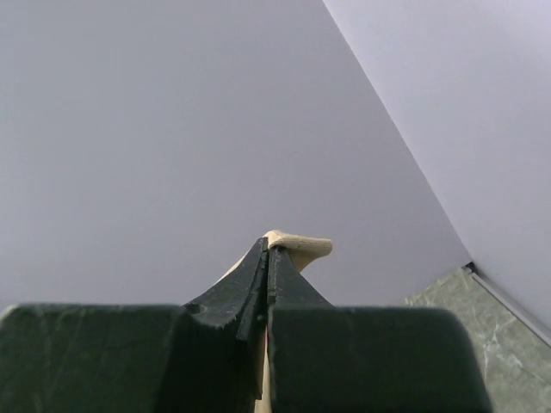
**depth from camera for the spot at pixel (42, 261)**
It's roughly 84.6 centimetres from the lens.

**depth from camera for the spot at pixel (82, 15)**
It's roughly 67.1 centimetres from the lens.

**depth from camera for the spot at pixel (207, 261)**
It's roughly 86.1 centimetres from the lens.

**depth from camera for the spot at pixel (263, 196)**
It's roughly 81.1 centimetres from the lens.

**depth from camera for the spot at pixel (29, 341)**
It's roughly 3.2 centimetres from the lens.

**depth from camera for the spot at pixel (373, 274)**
It's roughly 88.8 centimetres from the lens.

